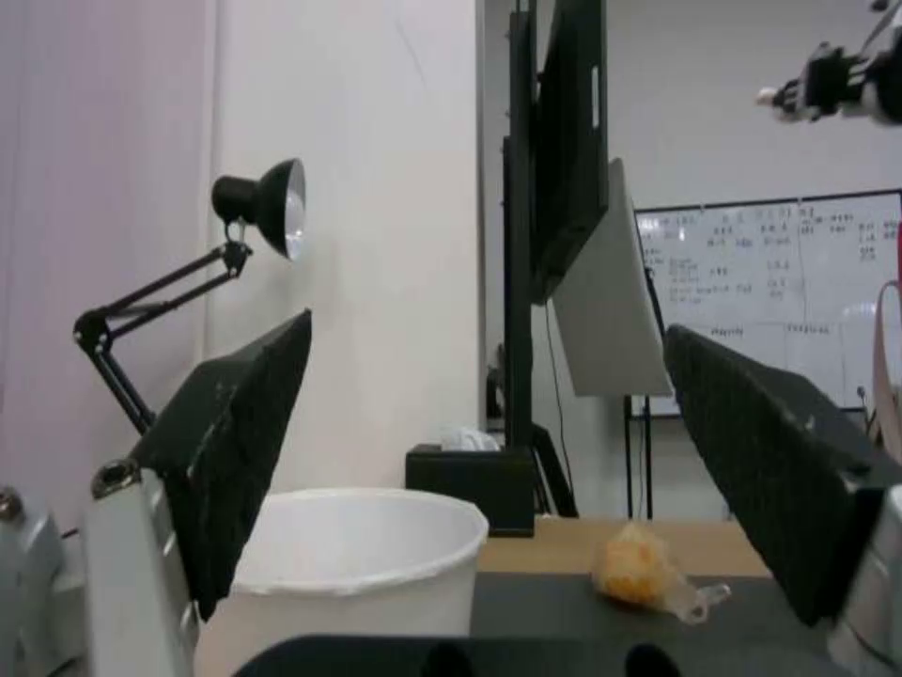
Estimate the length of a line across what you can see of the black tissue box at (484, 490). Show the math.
Physical size ≈ 19.4 cm
Opposite edges: (406, 487), (533, 493)
Size in pixels = √((533 - 406)² + (493 - 487)²) = 127 px
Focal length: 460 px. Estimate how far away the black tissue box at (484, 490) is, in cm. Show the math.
Depth = focal length × physical size / size in pixels = 460 × 19.4 / 127 = 70.3 cm
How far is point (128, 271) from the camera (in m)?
0.875
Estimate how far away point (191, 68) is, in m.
0.887
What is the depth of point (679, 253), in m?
2.661
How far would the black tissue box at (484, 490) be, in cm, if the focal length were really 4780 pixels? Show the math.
Depth = focal length × physical size / size in pixels = 4780 × 19.4 / 127 = 730.2 cm
